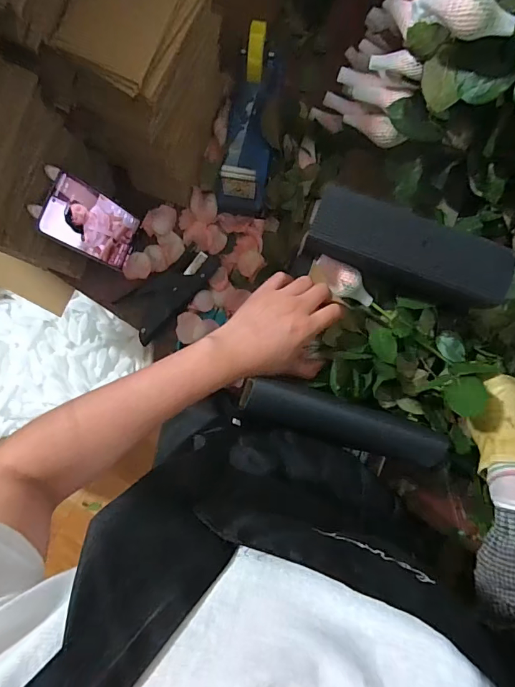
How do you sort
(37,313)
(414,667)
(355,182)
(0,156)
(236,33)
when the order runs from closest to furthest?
(414,667)
(0,156)
(236,33)
(355,182)
(37,313)

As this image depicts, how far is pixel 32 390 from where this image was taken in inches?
43.65

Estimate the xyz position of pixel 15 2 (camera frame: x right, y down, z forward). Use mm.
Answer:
(-178, -251, 318)

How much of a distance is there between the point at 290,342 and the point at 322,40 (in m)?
0.455

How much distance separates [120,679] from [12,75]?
1.405 ft

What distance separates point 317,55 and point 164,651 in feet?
2.280

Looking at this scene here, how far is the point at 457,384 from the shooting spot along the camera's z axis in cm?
44.3

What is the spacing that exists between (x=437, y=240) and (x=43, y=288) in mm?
738

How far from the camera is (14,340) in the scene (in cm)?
113.5

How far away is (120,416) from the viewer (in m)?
0.386

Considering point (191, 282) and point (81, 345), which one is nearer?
point (191, 282)

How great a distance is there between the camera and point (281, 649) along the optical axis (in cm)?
19.7

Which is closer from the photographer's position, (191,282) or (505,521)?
(505,521)

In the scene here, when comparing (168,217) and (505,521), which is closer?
(505,521)

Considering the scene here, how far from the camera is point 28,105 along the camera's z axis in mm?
385

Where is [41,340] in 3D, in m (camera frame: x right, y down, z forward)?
(-0.561, -0.007, 1.121)

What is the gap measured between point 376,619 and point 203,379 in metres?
0.246

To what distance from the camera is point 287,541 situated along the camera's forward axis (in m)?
0.248

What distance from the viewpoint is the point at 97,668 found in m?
0.173

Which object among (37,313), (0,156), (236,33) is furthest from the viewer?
(37,313)

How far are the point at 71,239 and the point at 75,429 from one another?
243 millimetres

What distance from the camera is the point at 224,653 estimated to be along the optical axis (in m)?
0.192

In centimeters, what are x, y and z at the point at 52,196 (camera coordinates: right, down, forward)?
(-21.9, -15.7, 46.1)
